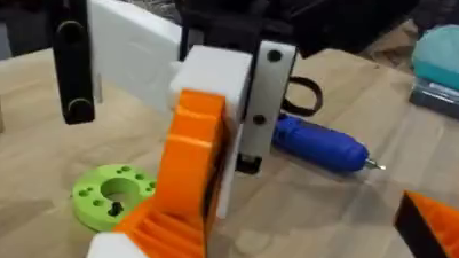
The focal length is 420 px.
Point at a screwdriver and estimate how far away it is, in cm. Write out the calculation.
Location: (313, 142)
Opposite edges: (321, 167), (337, 131)
Apparent span = √((337 − 321)² + (167 − 131)²) = 39 px
Real span ≈ 4.8 cm
Distance from the camera = focal length × real span / apparent span = 420 × 4.8 / 39 = 51.7 cm
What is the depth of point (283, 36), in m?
0.221
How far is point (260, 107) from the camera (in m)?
0.235
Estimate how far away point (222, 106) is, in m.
0.161
